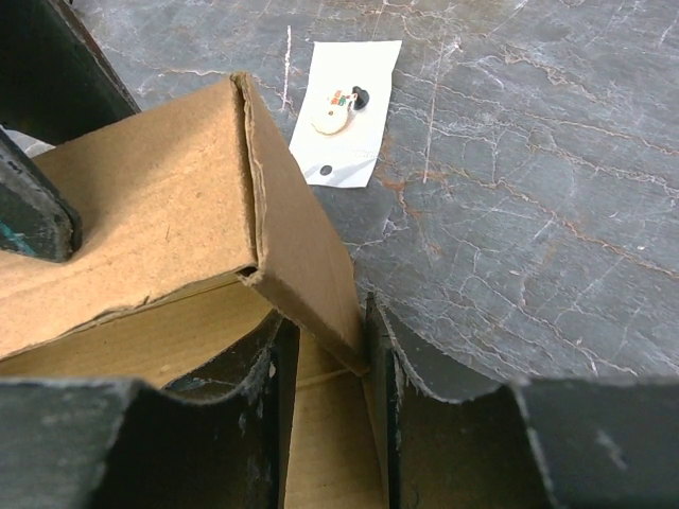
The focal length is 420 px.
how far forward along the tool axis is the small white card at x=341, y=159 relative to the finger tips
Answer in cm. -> Ignoring sideways offset, the small white card at x=341, y=159 is ahead of the fingertips along the gripper's pointing direction by 7.3 cm.
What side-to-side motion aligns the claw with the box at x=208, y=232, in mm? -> With respect to the gripper tips, the lateral displacement of the box at x=208, y=232 is 22 mm to the left.
